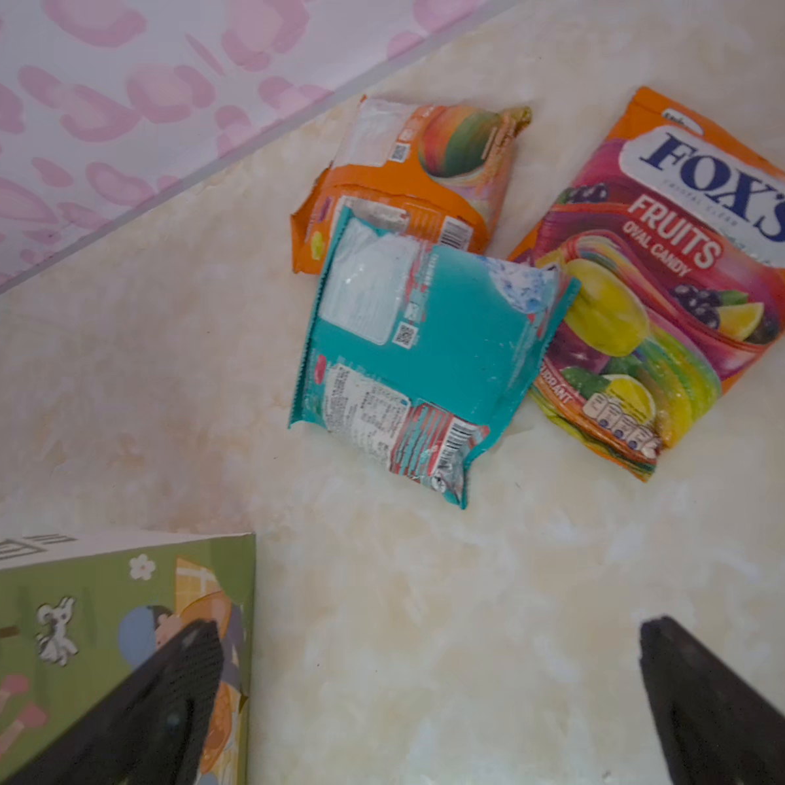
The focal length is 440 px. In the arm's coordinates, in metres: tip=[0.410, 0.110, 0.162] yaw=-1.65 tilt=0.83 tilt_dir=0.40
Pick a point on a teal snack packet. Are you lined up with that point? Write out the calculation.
Teal snack packet: pixel (432, 325)
Where the gripper would land if it went straight down: (553, 567)
Error right in the image ≈ -0.046 m
Error up in the image ≈ 0.117 m
Image right, in the arm's axes = (cos(yaw), sin(yaw)) = (cos(-1.65), sin(-1.65)) = (-0.079, -0.997)
Image up, in the arm's axes = (-sin(yaw), cos(yaw)) = (0.997, -0.079)
Move = error right × image right + error up × image up = -0.046 × (-0.079, -0.997) + 0.117 × (0.997, -0.079) = (0.120, 0.037) m
New position = tip + move = (0.410, 0.110) + (0.120, 0.037) = (0.530, 0.147) m
Length of the move = √(0.120² + 0.037²) = 0.126 m
Lined up (within 0.02 m)? 0.126 ≥ 0.02, so no
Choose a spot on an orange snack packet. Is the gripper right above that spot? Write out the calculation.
Orange snack packet: pixel (419, 170)
Where the gripper would land if it went straight down: (553, 567)
Error right in the image ≈ -0.055 m
Error up in the image ≈ 0.213 m
Image right, in the arm's axes = (cos(yaw), sin(yaw)) = (cos(-1.65), sin(-1.65)) = (-0.079, -0.997)
Image up, in the arm's axes = (-sin(yaw), cos(yaw)) = (0.997, -0.079)
Move = error right × image right + error up × image up = -0.055 × (-0.079, -0.997) + 0.213 × (0.997, -0.079) = (0.217, 0.038) m
New position = tip + move = (0.410, 0.110) + (0.217, 0.038) = (0.627, 0.148) m
Length of the move = √(0.217² + 0.038²) = 0.220 m
Lined up (within 0.02 m)? 0.220 ≥ 0.02, so no
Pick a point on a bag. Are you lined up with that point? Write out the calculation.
Bag: pixel (702, 249)
Where the gripper would land if it went straight down: (553, 567)
Error right in the image ≈ 0.082 m
Error up in the image ≈ 0.133 m
Image right, in the arm's axes = (cos(yaw), sin(yaw)) = (cos(-1.65), sin(-1.65)) = (-0.079, -0.997)
Image up, in the arm's axes = (-sin(yaw), cos(yaw)) = (0.997, -0.079)
Move = error right × image right + error up × image up = 0.082 × (-0.079, -0.997) + 0.133 × (0.997, -0.079) = (0.126, -0.092) m
New position = tip + move = (0.410, 0.110) + (0.126, -0.092) = (0.536, 0.018) m
Length of the move = √(0.126² + (-0.092)²) = 0.156 m
Lined up (within 0.02 m)? 0.156 ≥ 0.02, so no
